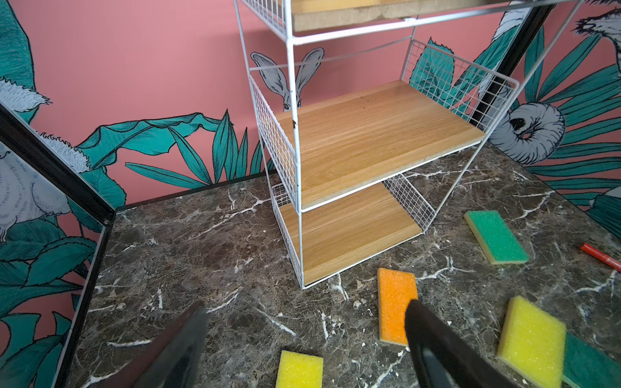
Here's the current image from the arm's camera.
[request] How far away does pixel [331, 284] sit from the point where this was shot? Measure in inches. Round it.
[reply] about 17 in
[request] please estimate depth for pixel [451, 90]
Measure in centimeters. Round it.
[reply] about 69 cm
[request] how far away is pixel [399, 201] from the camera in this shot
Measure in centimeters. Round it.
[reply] about 56 cm
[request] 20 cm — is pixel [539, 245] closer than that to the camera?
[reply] no
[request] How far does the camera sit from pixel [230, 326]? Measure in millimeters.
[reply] about 396 mm
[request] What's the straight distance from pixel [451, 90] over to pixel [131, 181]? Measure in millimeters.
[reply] about 963 mm
